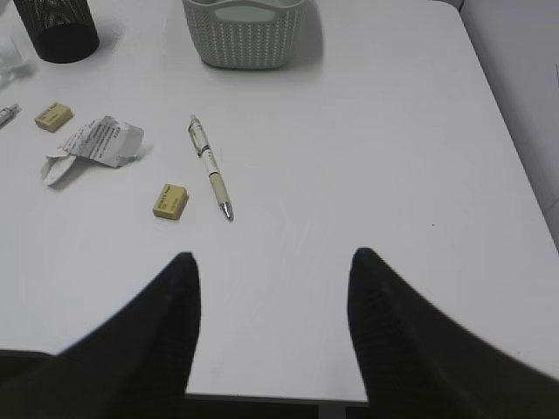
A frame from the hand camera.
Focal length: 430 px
The gripper must shift which way to line up with the eraser located at [171, 201], left or right?

I'm going with left.

Is 0.65 metres more than the distance from the fingertips to the pen located at [196, 133]?

Yes

How much more must the gripper move forward for its fingers to be level with the eraser located at [171, 201]? Give it in m.

Roughly 0.265 metres.

